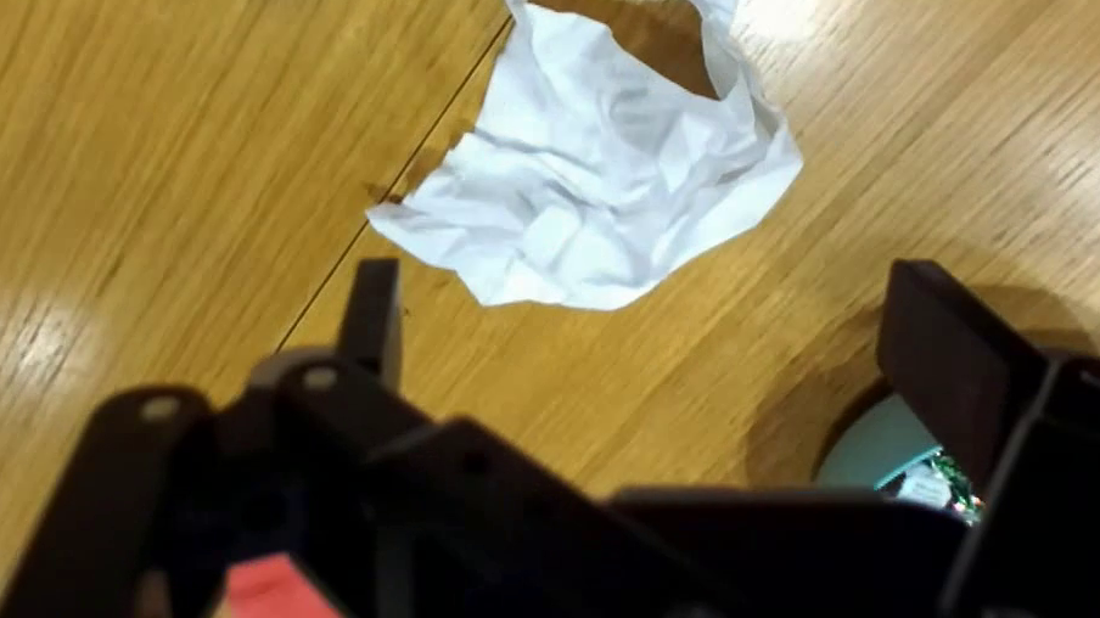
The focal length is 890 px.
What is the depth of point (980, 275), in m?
0.367
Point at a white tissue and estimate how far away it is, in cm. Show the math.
Position in the image: (613, 173)
Endpoints: (492, 76), (750, 227)
Size in pixels = √((750 − 492)² + (227 − 76)²) = 299 px
Real size ≈ 11.4 cm
Depth = focal length × real size / size in pixels = 890 × 11.4 / 299 = 33.9 cm
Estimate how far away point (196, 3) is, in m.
0.345
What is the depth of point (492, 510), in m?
0.084
